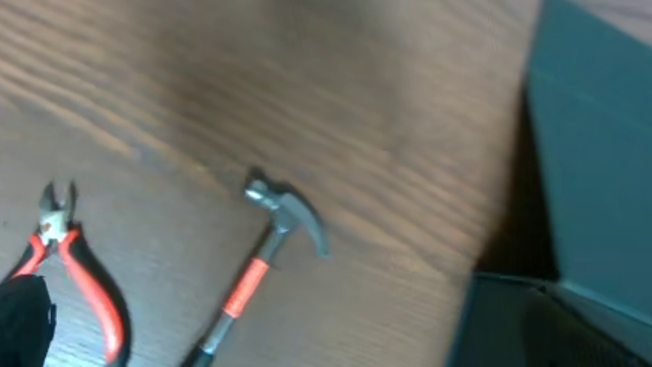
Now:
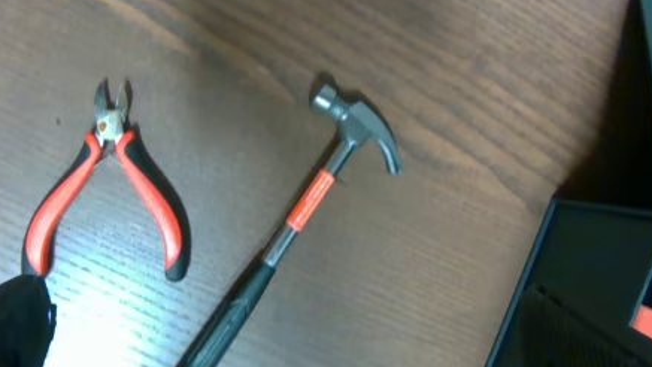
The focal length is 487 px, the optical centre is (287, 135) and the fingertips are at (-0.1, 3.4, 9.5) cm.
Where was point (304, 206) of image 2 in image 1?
[240, 293]
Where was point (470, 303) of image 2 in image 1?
out of view
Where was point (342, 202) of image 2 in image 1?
[276, 286]
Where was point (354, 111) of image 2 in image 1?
[283, 201]
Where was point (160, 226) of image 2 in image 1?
[101, 321]
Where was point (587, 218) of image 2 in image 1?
[498, 289]
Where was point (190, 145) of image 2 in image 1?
[131, 240]
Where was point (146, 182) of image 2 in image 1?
[88, 278]
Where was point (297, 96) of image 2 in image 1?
[231, 189]
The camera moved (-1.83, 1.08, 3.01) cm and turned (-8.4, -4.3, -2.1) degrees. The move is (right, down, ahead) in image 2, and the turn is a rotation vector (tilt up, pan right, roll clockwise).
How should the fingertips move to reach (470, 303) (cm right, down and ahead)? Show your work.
Match in image 1: out of view, so can't triangulate
Depth by eye: about 29.5 cm
Right of the camera: about 11.2 cm
Down from the camera: about 10.3 cm
Offset = (right, down, depth) - fingertips = (11.2, 10.3, 29.5) - (-0.1, 3.4, 9.5) = (11.3, 6.9, 20.0) cm
Is that point where the fingertips would close? no
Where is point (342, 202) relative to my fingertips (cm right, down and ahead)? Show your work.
Match in image 1: (276, 286)
Lens distortion: small
Without the rotation = (276, 286) rotated by (8.4, 4.3, 2.1) degrees = (308, 211)
Parallax in x = 308 - 342 = -34 px
Pixels from centre = 308 - 287 = 21 px
Depth = (focal length * move right - pixels from centre * move ahead) / parallax = (487 * (-1.83) - 21 * 3.01) / (-34) = (-891.21 - 63.21) / (-34) = -954.42 / (-34) = 28.1 cm
Right of the camera = (x - centre x) * depth / focal length = (342 - 287) * 28.1 / 487 = 3.2 cm
Down from the camera = (y - centre y) * depth / focal length = (202 - 135) * 28.1 / 487 = 3.9 cm
Offset = (right, down, depth) - fingertips = (3.2, 3.9, 28.1) - (-0.1, 3.4, 9.5) = (3.3, 0.5, 18.6) cm
Is that point where the fingertips would close? no
